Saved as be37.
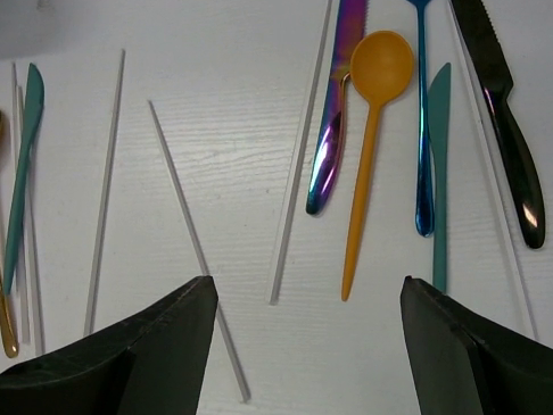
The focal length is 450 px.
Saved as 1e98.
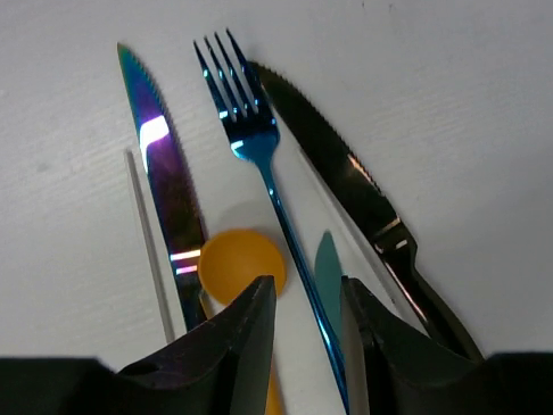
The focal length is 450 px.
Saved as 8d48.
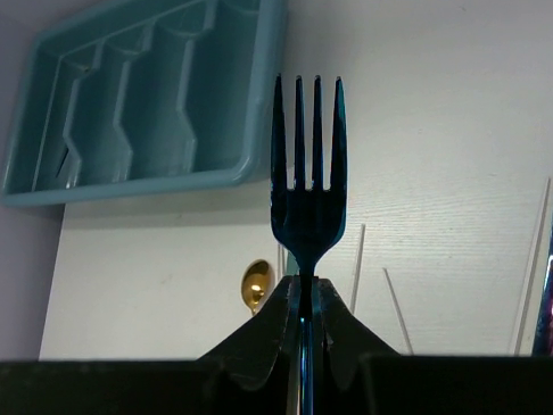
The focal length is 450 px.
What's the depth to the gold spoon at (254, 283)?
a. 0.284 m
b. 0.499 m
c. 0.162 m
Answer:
b. 0.499 m
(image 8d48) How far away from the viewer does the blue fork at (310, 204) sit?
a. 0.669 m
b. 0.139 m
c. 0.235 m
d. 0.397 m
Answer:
b. 0.139 m
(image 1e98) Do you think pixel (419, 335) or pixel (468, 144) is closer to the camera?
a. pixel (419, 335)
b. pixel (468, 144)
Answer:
a. pixel (419, 335)
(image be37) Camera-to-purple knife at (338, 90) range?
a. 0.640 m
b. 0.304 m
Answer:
b. 0.304 m
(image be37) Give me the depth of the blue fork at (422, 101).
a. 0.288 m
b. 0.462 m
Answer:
a. 0.288 m
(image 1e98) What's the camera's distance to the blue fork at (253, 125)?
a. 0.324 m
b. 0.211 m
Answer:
b. 0.211 m
